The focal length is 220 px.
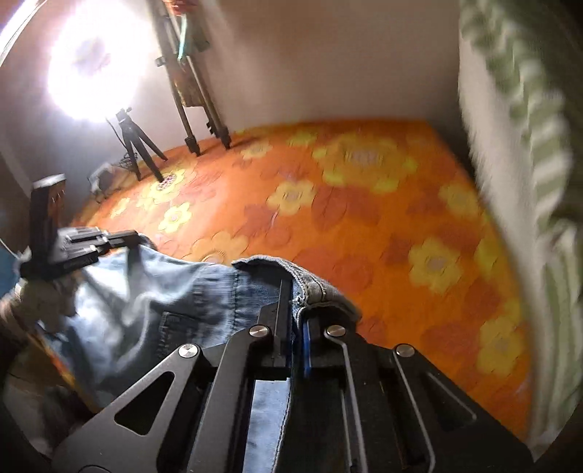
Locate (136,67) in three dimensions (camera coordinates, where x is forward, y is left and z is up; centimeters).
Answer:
(32.8, 36.9, 38.6)

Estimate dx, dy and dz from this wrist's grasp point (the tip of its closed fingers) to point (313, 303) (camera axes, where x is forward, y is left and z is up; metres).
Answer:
(-0.024, -0.009, 0.001)

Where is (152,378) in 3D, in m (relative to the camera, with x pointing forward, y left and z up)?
(0.051, 0.046, -0.049)

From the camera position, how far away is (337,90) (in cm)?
40.8

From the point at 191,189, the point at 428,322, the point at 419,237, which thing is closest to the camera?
the point at 428,322

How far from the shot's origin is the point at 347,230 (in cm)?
25.6

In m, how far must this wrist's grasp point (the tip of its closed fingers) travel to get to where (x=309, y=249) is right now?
0.123

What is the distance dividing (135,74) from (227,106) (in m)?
0.266

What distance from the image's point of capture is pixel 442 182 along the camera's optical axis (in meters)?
0.275

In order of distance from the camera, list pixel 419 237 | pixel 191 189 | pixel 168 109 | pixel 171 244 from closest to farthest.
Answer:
pixel 419 237, pixel 171 244, pixel 191 189, pixel 168 109

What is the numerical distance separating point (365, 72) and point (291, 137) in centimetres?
21.5

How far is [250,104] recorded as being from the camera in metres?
0.459

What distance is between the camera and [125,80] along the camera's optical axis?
33.1 centimetres

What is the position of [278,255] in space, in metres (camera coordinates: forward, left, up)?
(0.251, 0.014, -0.029)

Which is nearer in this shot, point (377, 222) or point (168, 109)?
point (377, 222)

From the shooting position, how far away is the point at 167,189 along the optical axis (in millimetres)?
411

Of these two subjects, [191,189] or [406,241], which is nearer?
[406,241]

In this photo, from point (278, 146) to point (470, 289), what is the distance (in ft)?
1.287

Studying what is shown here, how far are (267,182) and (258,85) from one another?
0.262m

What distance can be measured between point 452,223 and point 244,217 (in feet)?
0.900

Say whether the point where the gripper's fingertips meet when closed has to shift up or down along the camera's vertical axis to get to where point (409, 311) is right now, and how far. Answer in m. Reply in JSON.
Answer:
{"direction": "down", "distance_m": 0.040}

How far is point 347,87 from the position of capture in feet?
1.309

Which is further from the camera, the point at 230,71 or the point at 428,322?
the point at 230,71

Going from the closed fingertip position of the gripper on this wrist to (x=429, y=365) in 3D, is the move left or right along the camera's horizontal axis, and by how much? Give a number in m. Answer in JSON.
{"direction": "right", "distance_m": 0.047}

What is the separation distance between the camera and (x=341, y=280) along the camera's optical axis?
218 millimetres

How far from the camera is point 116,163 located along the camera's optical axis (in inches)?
24.19

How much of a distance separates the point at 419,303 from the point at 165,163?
23.77 inches
